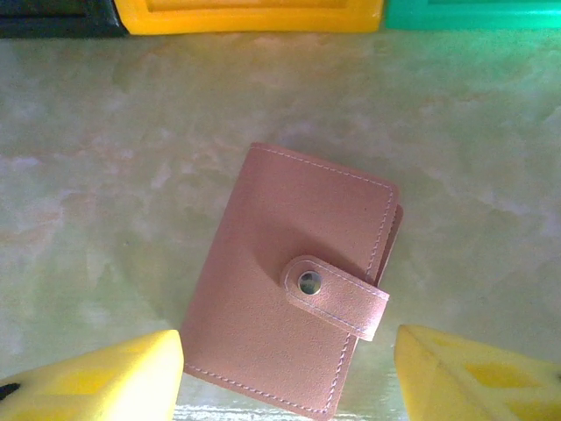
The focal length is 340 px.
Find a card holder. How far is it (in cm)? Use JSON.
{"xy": [289, 281], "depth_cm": 14.2}
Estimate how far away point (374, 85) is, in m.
0.174
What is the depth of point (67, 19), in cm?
16.4
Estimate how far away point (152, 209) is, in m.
0.179
